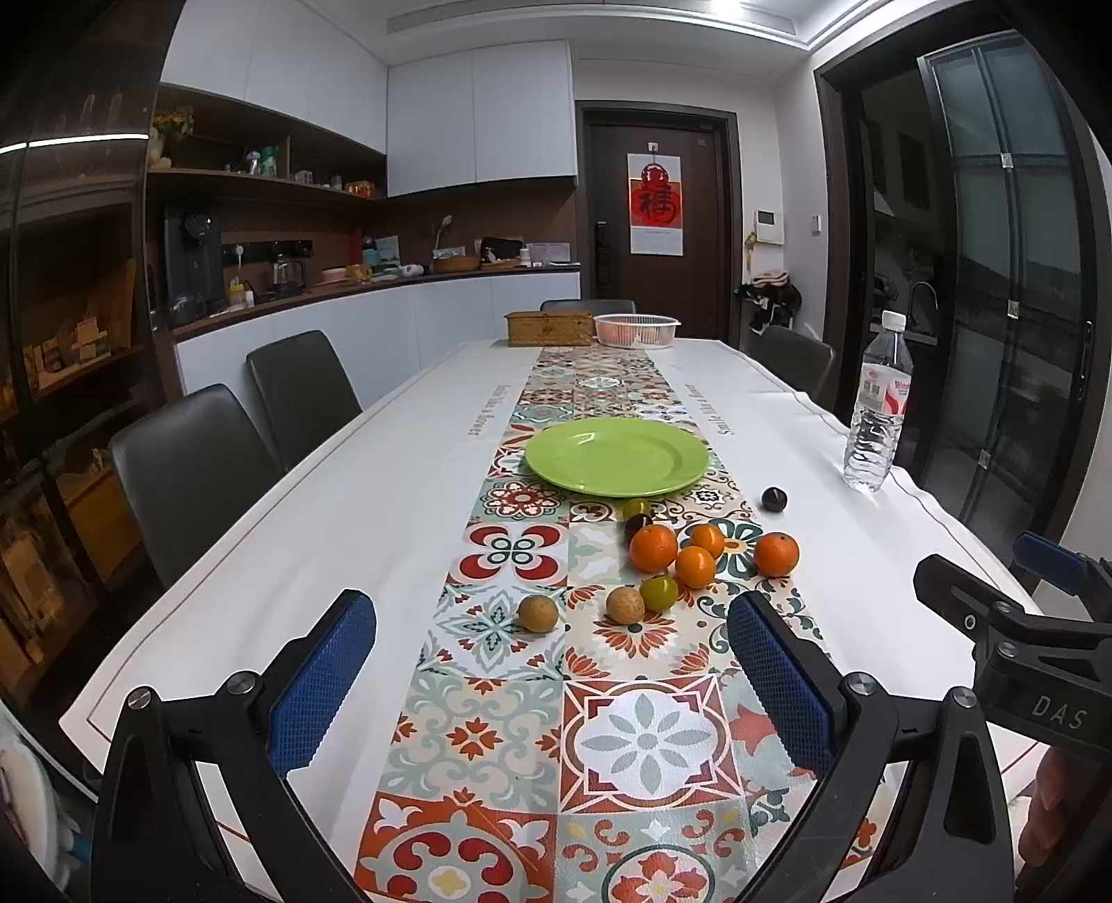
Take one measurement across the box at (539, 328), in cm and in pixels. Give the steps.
Actual size ≈ 25.3 cm
Opposite edges: (508, 329), (593, 327)
Size in the image = sqrt((593 - 508)^2 + (329 - 327)^2) = 85 px
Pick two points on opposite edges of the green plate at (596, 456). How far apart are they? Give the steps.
Actual size ≈ 21.4 cm
Opposite edges: (525, 457), (707, 457)
Size in the image = 707 - 525 = 182 px
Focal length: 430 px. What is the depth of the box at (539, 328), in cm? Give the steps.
Distance from the camera = focal length * actual size / size in the image = 430 * 25.3 / 85 = 128.0 cm
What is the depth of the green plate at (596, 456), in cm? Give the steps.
Distance from the camera = focal length * actual size / size in the image = 430 * 21.4 / 182 = 50.6 cm
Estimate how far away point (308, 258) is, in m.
1.657
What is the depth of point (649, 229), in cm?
226.2
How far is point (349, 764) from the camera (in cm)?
18.4
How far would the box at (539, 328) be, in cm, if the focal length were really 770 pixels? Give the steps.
Distance from the camera = focal length * actual size / size in the image = 770 * 25.3 / 85 = 229.2 cm
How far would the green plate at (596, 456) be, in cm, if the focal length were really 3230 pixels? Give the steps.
Distance from the camera = focal length * actual size / size in the image = 3230 * 21.4 / 182 = 379.8 cm
